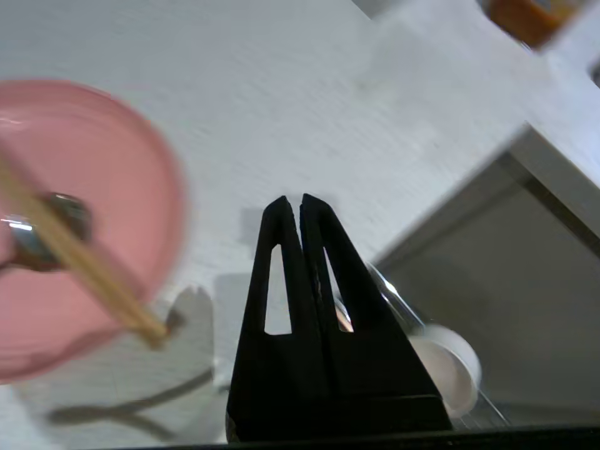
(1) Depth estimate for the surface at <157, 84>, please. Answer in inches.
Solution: About 10.4 in.
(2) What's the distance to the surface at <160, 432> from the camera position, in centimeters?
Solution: That's 22.2 cm.
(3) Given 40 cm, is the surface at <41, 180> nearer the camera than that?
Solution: yes
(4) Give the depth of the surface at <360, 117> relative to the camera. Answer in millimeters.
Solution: It's roughly 287 mm from the lens.
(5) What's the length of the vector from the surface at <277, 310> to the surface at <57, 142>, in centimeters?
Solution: roughly 17.5 cm
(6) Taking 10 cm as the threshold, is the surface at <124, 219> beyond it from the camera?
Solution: yes
